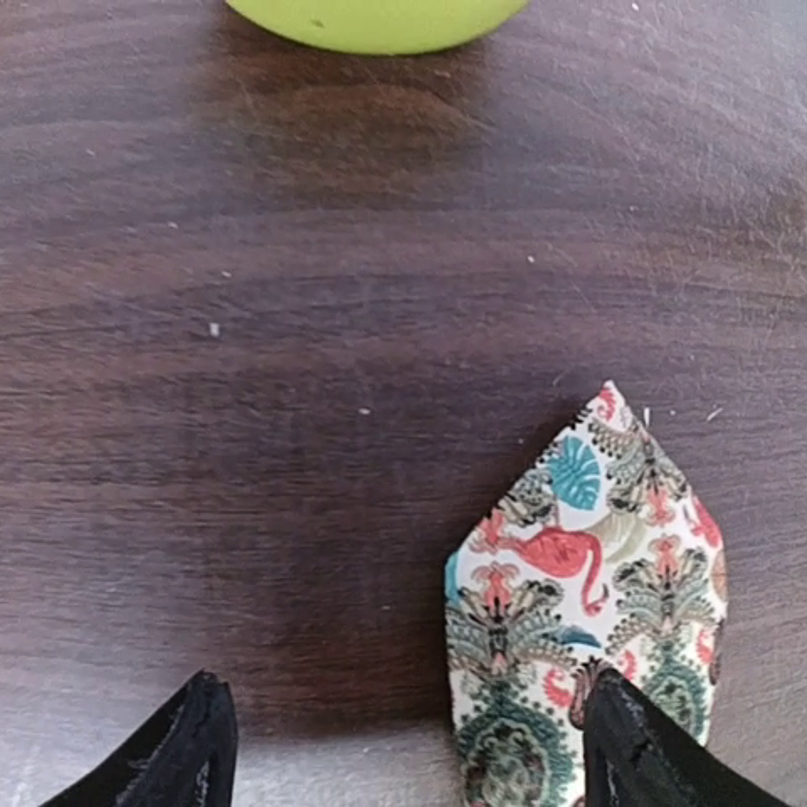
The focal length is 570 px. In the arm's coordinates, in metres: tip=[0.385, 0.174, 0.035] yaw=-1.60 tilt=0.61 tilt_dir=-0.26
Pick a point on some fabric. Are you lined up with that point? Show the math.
Fabric: at (594, 570)
Going straight down, the gripper lands at: (389, 667)
Error right in the image ≈ 0.041 m
Error up in the image ≈ 0.021 m
Image right, in the arm's axes = (cos(yaw), sin(yaw)) = (cos(-1.60), sin(-1.60)) = (-0.029, -1.000)
Image up, in the arm's axes = (-sin(yaw), cos(yaw)) = (1.000, -0.029)
Move = error right · image right + error up · image up = 0.041 · (-0.029, -1.000) + 0.021 · (1.000, -0.029) = (0.020, -0.042) m
Target = tip + move = (0.385, 0.174) + (0.020, -0.042) = (0.405, 0.132) m
Length of the move = √(0.020² + (-0.042)²) = 0.047 m
Lined up (within 0.02 m)? 0.047 ≥ 0.02, so no
